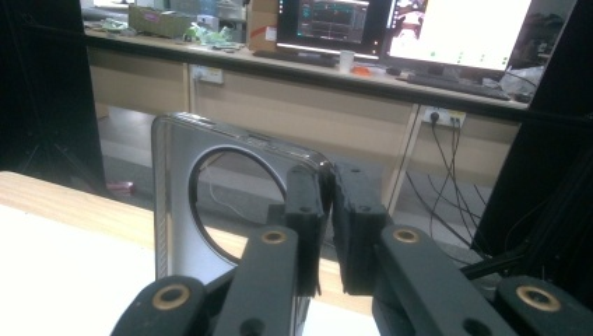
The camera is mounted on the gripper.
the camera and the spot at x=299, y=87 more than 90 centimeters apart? Yep
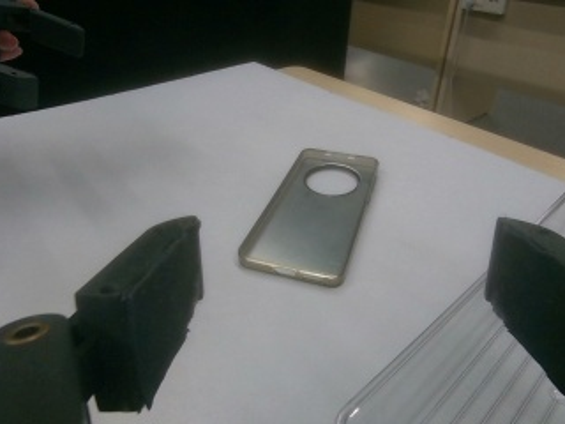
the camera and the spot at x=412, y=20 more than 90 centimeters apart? Yep
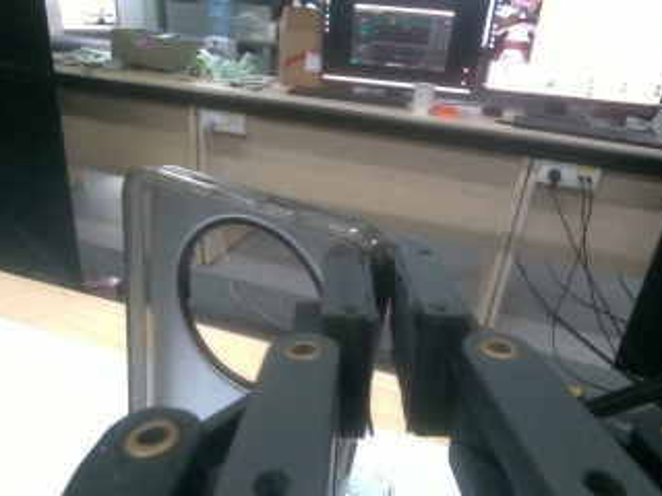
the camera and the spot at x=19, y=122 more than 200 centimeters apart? Nope
